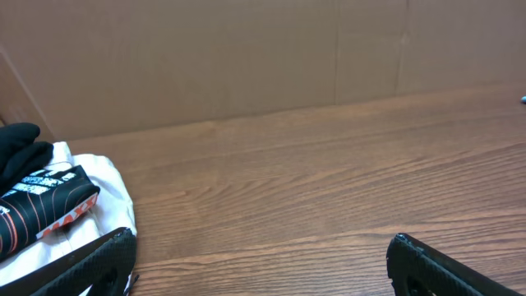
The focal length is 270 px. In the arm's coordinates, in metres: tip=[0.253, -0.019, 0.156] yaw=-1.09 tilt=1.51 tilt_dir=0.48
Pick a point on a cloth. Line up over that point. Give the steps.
Cloth: pixel (110, 216)
Going straight down, the gripper lands: below the image
Error right in the image ≈ -0.206 m
Error up in the image ≈ 0.181 m
Image right, in the arm's axes = (cos(yaw), sin(yaw)) = (cos(-1.09), sin(-1.09)) = (0.462, -0.887)
Image up, in the arm's axes = (-sin(yaw), cos(yaw)) = (0.887, 0.462)
Move = error right × image right + error up × image up = -0.206 × (0.462, -0.887) + 0.181 × (0.887, 0.462) = (0.065, 0.266) m
Goal = tip + move = (0.253, -0.019) + (0.065, 0.266) = (0.318, 0.247) m
Length of the move = √(0.065² + 0.266²) = 0.274 m
Lined up before the move (within 0.02 m)? 0.274 ≥ 0.02, so no
